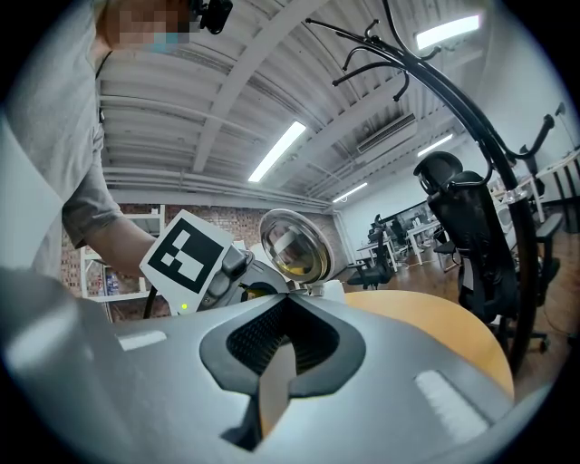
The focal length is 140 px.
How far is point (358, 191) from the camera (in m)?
4.684
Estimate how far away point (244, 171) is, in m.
2.730
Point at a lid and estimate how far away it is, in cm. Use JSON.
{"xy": [295, 242], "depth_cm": 17.8}
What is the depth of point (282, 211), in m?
0.182
